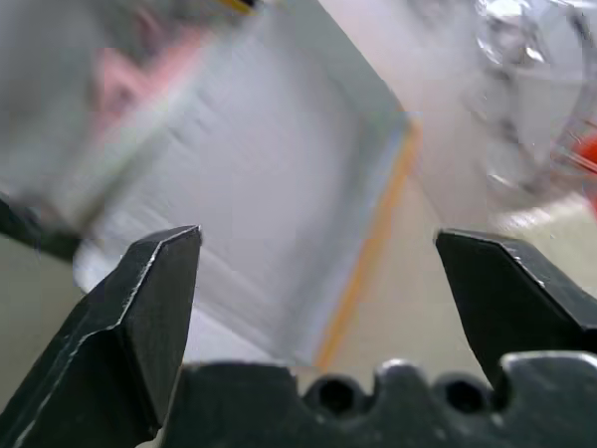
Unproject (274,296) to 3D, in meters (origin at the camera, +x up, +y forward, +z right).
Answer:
(-0.045, 0.243, -0.015)

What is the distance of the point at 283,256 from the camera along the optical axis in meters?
0.252

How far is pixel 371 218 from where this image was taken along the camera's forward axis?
277mm

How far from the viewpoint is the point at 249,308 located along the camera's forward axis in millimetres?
237

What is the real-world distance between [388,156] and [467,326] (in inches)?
8.73

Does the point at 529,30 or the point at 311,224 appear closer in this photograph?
the point at 311,224

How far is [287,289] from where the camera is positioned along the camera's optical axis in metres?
0.247

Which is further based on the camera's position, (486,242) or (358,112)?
(358,112)

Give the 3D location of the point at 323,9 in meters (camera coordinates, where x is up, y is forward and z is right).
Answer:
(0.177, 0.321, 0.021)

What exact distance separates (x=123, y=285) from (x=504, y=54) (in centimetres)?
40.8

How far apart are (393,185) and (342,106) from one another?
7.2cm

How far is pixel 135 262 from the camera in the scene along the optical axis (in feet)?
0.232

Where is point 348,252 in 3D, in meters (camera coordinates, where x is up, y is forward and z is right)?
(-0.019, 0.265, 0.034)

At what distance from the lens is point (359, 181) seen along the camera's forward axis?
0.284 metres

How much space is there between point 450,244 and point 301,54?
0.248 metres

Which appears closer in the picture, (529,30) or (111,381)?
(111,381)

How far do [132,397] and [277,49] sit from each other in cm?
28.3

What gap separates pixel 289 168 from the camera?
0.888ft

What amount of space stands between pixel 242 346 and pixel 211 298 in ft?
0.111

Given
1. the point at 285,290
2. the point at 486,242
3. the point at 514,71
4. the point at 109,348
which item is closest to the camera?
the point at 109,348

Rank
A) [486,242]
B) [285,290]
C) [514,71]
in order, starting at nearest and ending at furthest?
[486,242]
[285,290]
[514,71]

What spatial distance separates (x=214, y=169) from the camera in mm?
251

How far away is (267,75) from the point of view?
28.5 cm
